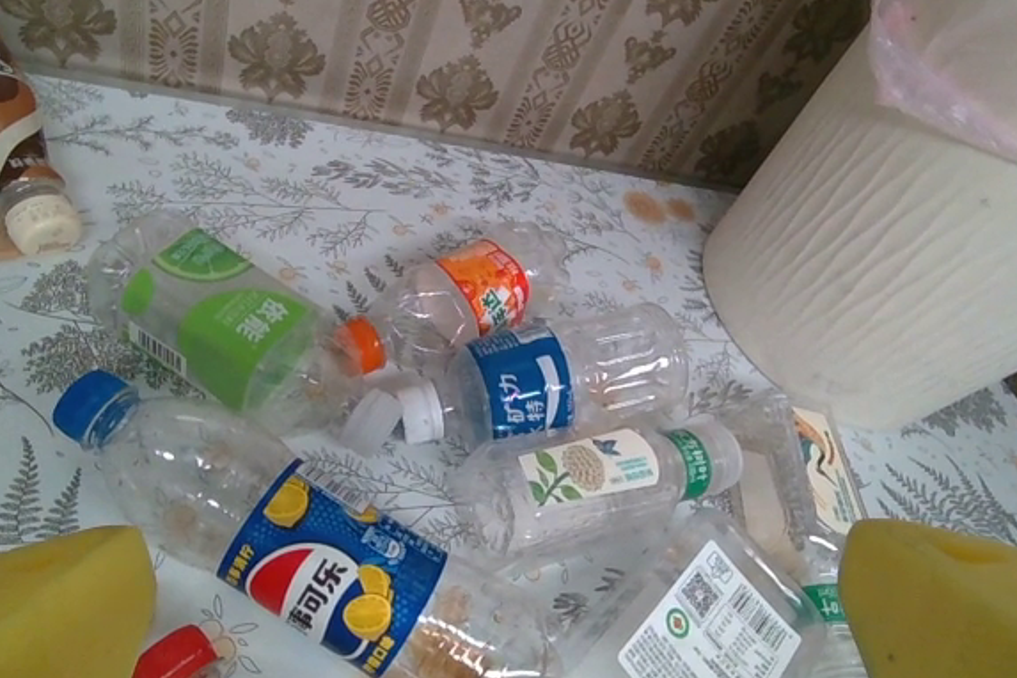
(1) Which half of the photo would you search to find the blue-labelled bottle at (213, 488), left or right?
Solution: left
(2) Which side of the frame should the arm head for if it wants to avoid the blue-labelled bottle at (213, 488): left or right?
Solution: right
